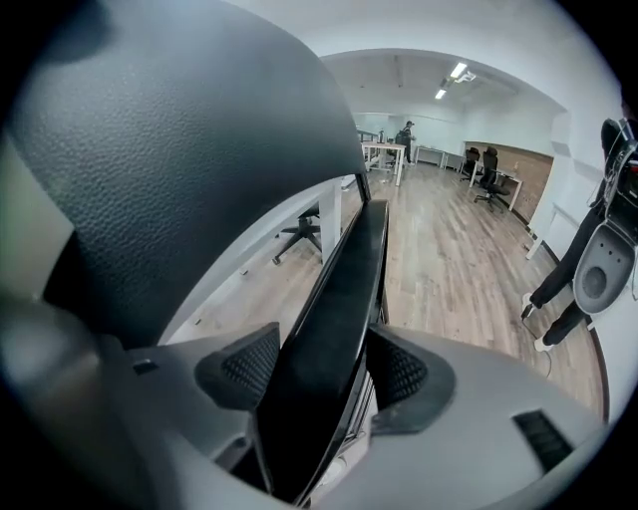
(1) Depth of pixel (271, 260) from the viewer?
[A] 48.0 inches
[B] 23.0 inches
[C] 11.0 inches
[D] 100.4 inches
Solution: [A] 48.0 inches
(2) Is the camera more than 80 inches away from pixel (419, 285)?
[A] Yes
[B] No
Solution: [B] No
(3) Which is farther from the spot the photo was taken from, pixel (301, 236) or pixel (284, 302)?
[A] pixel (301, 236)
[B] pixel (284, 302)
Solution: [A] pixel (301, 236)
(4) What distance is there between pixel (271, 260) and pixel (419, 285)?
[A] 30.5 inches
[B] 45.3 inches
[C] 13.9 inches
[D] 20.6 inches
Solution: [B] 45.3 inches
